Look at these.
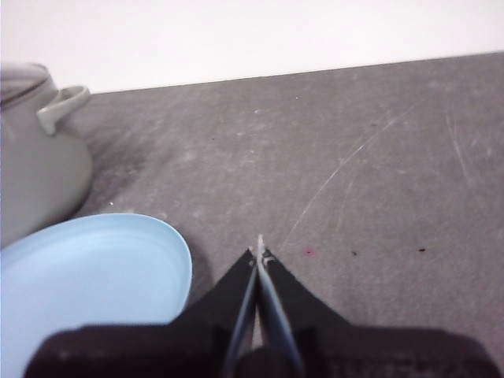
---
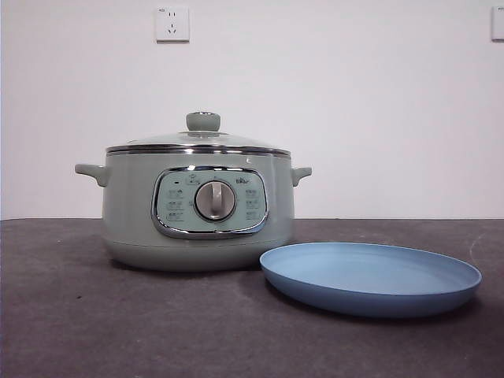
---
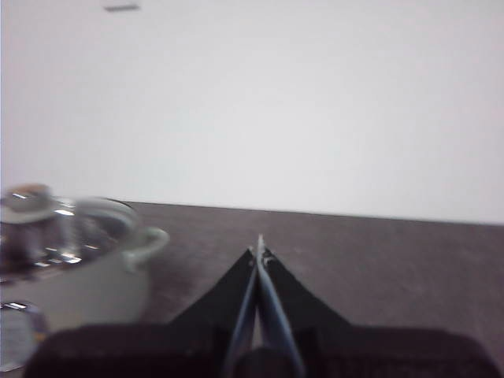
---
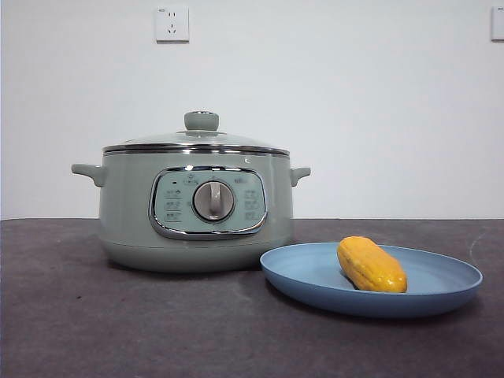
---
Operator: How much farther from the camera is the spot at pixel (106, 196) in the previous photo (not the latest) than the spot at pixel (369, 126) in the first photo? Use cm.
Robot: 47.6 centimetres
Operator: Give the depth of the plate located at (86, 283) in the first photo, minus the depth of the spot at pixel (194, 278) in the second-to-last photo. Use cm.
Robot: -28.2 centimetres
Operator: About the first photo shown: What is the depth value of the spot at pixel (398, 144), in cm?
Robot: 43.2 centimetres
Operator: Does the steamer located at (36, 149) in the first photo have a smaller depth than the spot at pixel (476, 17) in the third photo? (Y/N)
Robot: Y
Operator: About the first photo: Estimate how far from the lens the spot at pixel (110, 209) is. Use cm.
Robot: 39.9 centimetres
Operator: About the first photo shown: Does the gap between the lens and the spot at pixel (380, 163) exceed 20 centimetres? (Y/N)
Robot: Y
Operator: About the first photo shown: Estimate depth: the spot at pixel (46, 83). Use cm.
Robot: 35.1 centimetres
